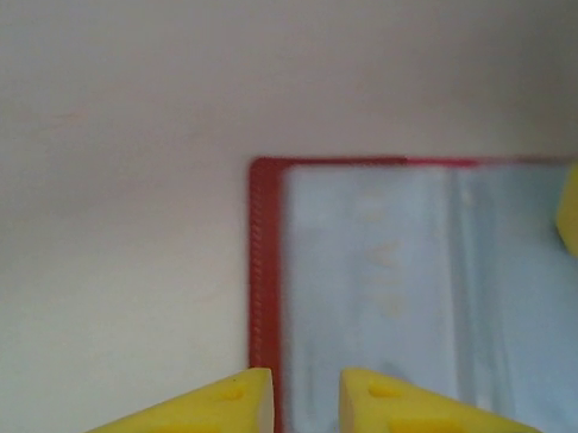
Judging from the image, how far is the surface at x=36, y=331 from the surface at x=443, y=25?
About 19.3 cm.
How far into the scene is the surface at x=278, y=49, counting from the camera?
About 18.4 cm.
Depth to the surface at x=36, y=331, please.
About 16.8 cm.
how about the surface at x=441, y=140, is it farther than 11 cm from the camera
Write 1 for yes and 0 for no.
1
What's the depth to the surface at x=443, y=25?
About 18.4 cm.
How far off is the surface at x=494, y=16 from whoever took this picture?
About 18.5 cm.
